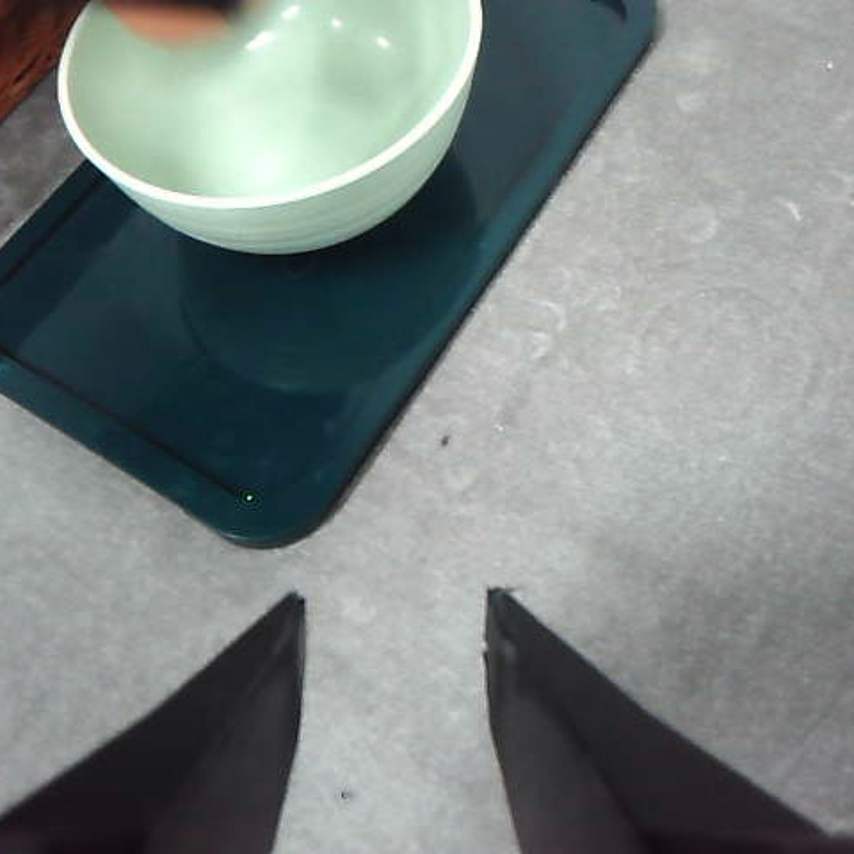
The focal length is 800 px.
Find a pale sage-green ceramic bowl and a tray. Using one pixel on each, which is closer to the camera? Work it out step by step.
Pale sage-green ceramic bowl: pixel (276, 134), depth ≈ 30.1 cm
Tray: pixel (241, 381), depth ≈ 26.9 cm
Depths: 26.9 < 30.1
Answer: tray
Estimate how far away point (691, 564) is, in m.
0.23
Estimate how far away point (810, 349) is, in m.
0.25
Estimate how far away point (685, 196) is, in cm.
28.3
